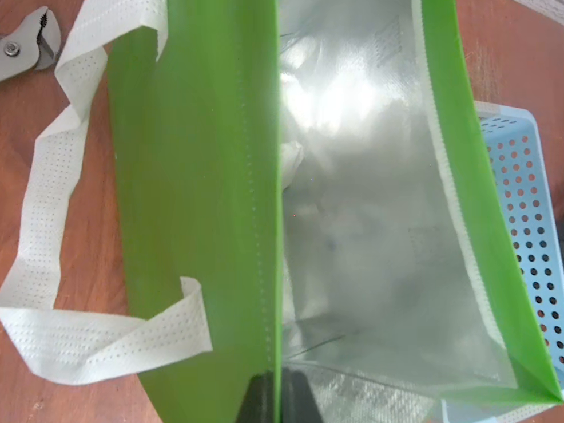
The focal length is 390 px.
side offset from the gripper to the white strap - left by 7.6 cm
the white strap forward separation from the gripper tips along the tool axis - 3.8 cm
